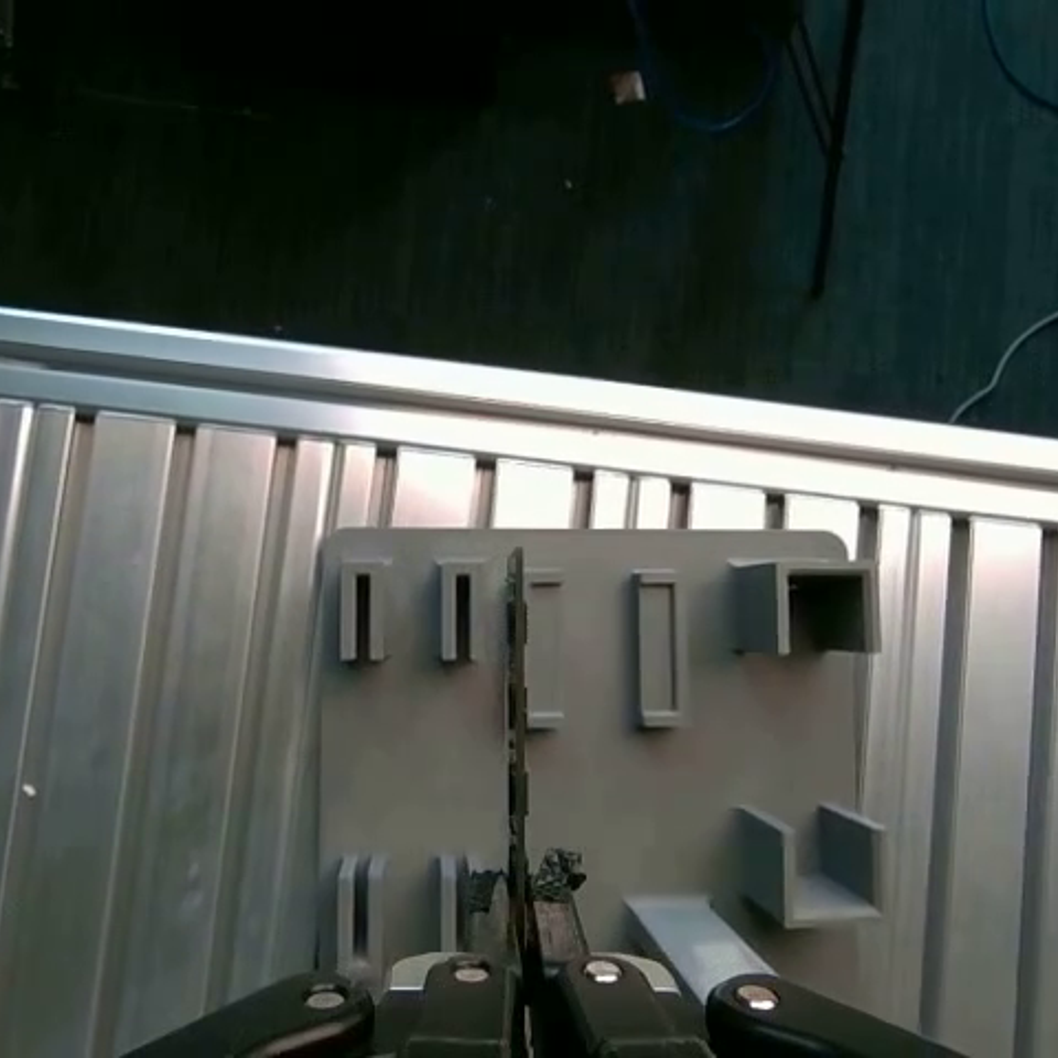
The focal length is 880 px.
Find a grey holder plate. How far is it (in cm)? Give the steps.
Pixel: (691, 754)
Edges: (322, 758), (853, 761)
Span in pixels = √((853 - 322)² + (761 - 758)²) = 531 px
Physical span ≈ 20.6 cm
Depth = focal length · physical span / span in pixels = 880 · 20.6 / 531 = 34.1 cm
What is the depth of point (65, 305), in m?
1.148
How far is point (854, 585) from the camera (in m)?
0.315
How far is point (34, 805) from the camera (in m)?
0.326
